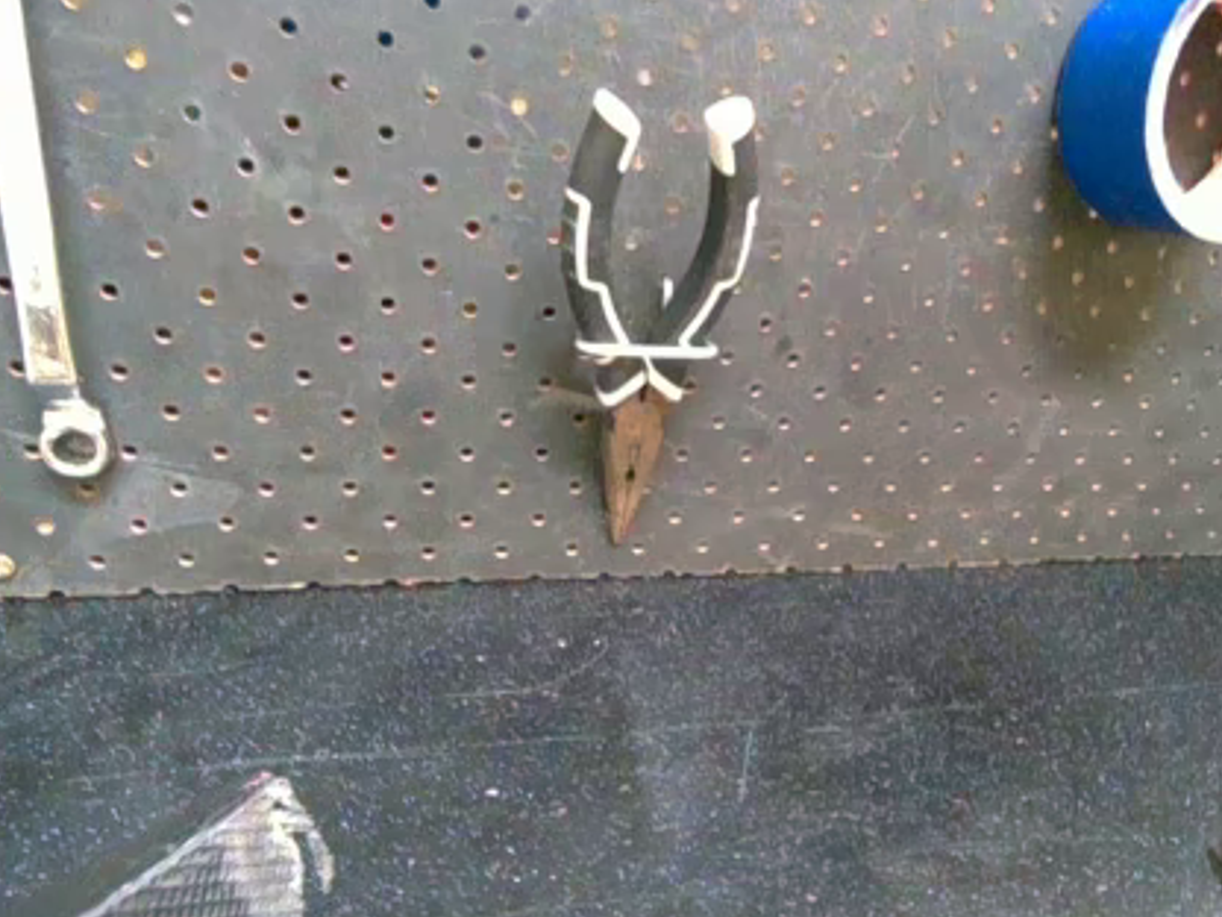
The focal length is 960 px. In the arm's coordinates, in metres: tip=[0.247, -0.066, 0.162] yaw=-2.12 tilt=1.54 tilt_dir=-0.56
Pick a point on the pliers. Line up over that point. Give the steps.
Pliers: pixel (635, 360)
Spot straight below the gripper: below the picture
Gap right in the picture ≈ -0.039 m
Gap up in the picture ≈ 0.219 m
Picture right, in the arm's axes = (cos(yaw), sin(yaw)) = (cos(-2.12), sin(-2.12)) = (-0.522, -0.853)
Picture up, in the arm's axes = (-sin(yaw), cos(yaw)) = (0.853, -0.522)
Move = gap right × picture right + gap up × picture up = -0.039 × (-0.522, -0.853) + 0.219 × (0.853, -0.522) = (0.207, -0.081) m
New position = tip + move = (0.247, -0.066) + (0.207, -0.081) = (0.454, -0.147) m
Length of the move = √(0.207² + (-0.081)²) = 0.222 m
Lined up before moving (within 0.02 m)? 0.222 ≥ 0.02, so no
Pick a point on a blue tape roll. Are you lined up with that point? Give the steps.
Blue tape roll: pixel (1126, 45)
Spot straight below the gripper: below the picture
Gap right in the picture ≈ 0.098 m
Gap up in the picture ≈ 0.281 m
Picture right, in the arm's axes = (cos(yaw), sin(yaw)) = (cos(-2.12), sin(-2.12)) = (-0.522, -0.853)
Picture up, in the arm's axes = (-sin(yaw), cos(yaw)) = (0.853, -0.522)
Move = gap right × picture right + gap up × picture up = 0.098 × (-0.522, -0.853) + 0.281 × (0.853, -0.522) = (0.189, -0.230) m
New position = tip + move = (0.247, -0.066) + (0.189, -0.230) = (0.436, -0.296) m
Length of the move = √(0.189² + (-0.230)²) = 0.298 m
Lined up (within 0.02 m)? 0.298 ≥ 0.02, so no
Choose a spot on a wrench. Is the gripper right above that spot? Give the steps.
Wrench: pixel (74, 442)
Spot straight below the gripper: below the picture
Gap right in the picture ≈ -0.204 m
Gap up in the picture ≈ 0.181 m
Picture right, in the arm's axes = (cos(yaw), sin(yaw)) = (cos(-2.12), sin(-2.12)) = (-0.522, -0.853)
Picture up, in the arm's axes = (-sin(yaw), cos(yaw)) = (0.853, -0.522)
Move = gap right × picture right + gap up × picture up = -0.204 × (-0.522, -0.853) + 0.181 × (0.853, -0.522) = (0.261, 0.080) m
New position = tip + move = (0.247, -0.066) + (0.261, 0.080) = (0.508, 0.014) m
Length of the move = √(0.261² + 0.080²) = 0.273 m
Lined up (within 0.02 m)? 0.273 ≥ 0.02, so no
